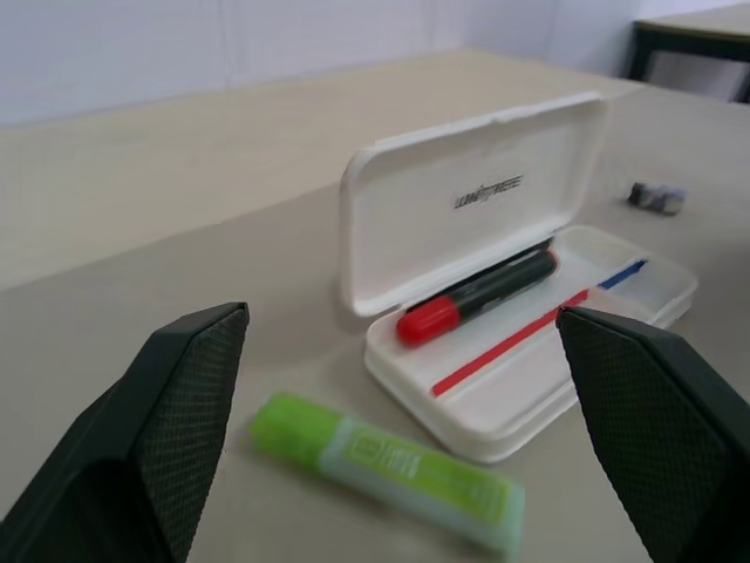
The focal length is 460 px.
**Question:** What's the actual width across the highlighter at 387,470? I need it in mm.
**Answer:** about 23 mm

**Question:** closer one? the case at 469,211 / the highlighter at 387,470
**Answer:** the highlighter

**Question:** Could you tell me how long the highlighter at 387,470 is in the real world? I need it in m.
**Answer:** about 0.108 m

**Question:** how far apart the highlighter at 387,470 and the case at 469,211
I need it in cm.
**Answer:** about 13.0 cm

